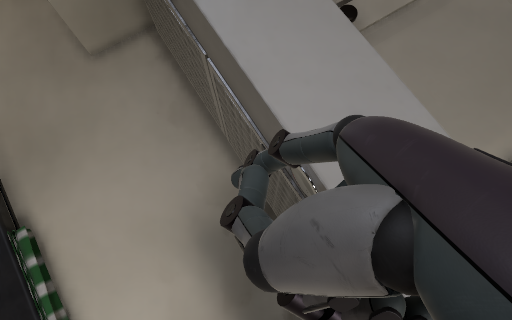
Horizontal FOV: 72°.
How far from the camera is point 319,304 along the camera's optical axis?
0.127 meters

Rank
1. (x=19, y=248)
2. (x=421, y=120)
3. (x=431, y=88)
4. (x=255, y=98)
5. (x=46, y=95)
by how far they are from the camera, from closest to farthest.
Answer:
(x=421, y=120) < (x=255, y=98) < (x=431, y=88) < (x=19, y=248) < (x=46, y=95)

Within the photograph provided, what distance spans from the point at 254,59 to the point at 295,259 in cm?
32.3

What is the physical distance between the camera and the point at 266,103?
373 millimetres

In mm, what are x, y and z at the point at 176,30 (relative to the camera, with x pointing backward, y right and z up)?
(-611, -138, 225)

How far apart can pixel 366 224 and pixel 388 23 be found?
22.89 inches

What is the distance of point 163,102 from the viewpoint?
0.887 meters

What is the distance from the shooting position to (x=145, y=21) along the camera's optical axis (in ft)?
3.061

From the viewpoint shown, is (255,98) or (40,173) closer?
(255,98)

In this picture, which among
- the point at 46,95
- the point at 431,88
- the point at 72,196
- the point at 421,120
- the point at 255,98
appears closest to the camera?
the point at 421,120

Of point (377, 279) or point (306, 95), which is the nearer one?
point (377, 279)

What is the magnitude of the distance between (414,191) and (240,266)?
28.43 inches

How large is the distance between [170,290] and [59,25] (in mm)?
770

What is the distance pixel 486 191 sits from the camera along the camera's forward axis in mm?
67

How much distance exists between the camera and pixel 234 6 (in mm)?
411

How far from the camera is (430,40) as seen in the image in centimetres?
55.7

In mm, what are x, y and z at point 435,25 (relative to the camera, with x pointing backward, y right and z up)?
(-566, 289, 217)

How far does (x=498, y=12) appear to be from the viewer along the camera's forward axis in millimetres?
572

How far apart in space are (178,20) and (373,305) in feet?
1.718

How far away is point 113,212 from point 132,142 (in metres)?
0.173

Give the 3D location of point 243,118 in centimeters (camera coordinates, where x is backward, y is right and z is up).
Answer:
(-49.5, -1.8, 5.8)

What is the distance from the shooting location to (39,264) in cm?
74.8

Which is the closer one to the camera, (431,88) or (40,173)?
(431,88)
